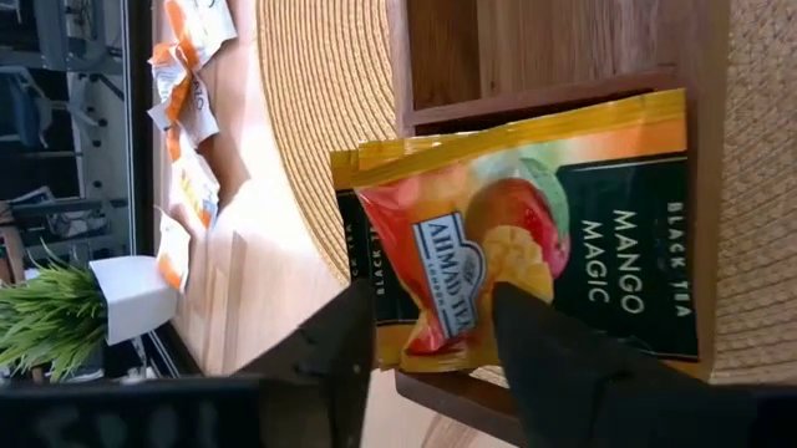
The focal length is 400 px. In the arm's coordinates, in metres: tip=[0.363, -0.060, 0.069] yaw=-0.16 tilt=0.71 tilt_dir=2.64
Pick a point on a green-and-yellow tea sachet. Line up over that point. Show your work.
Green-and-yellow tea sachet: pixel (523, 237)
Spot straight below the gripper: (439, 298)
Offset right in the image: about 0.020 m
Offset up in the image: about 0.018 m
Image right, in the arm's axes = (cos(yaw), sin(yaw)) = (cos(-0.16), sin(-0.16)) = (0.987, -0.159)
Image up, in the arm's axes = (-sin(yaw), cos(yaw)) = (0.159, 0.987)
Move = offset right * image right + offset up * image up = 0.020 * (0.987, -0.159) + 0.018 * (0.159, 0.987) = (0.023, 0.015) m
New position = tip + move = (0.363, -0.060) + (0.023, 0.015) = (0.386, -0.045) m
Distance to move = sqrt(0.023^2 + 0.015^2) = 0.027 m
Lined up already (within 0.02 m)? 0.027 >= 0.02, so no
